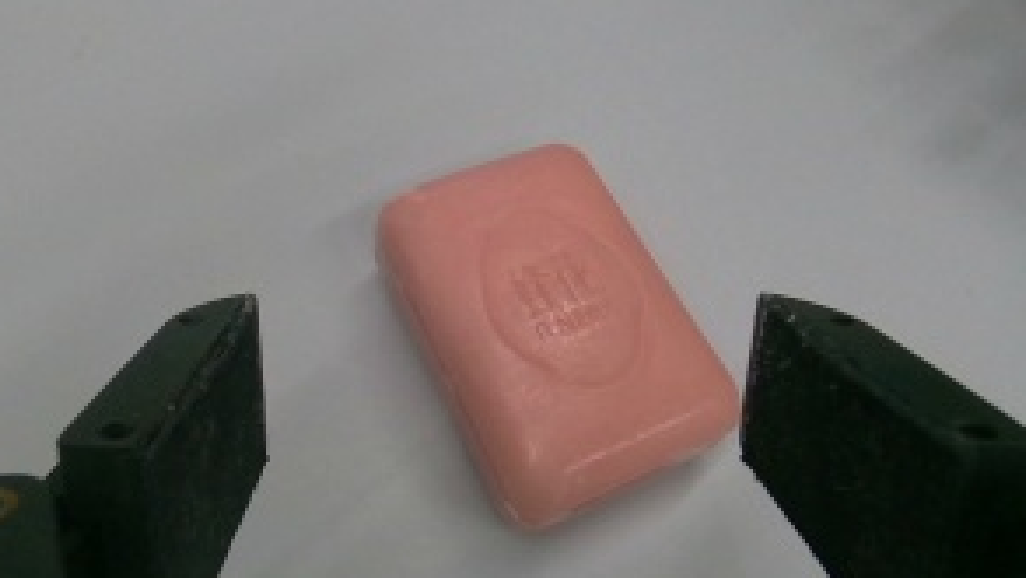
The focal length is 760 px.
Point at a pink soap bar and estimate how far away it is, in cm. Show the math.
Pixel: (586, 383)
Endpoints: (480, 168), (634, 483)
Apparent span = √((634 − 480)² + (483 − 168)²) = 351 px
Actual span ≈ 7.5 cm
Distance = focal length × actual span ÷ apparent span = 760 × 7.5 ÷ 351 = 16.2 cm
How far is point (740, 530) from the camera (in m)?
0.166
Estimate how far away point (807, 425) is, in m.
0.088
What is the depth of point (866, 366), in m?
0.081
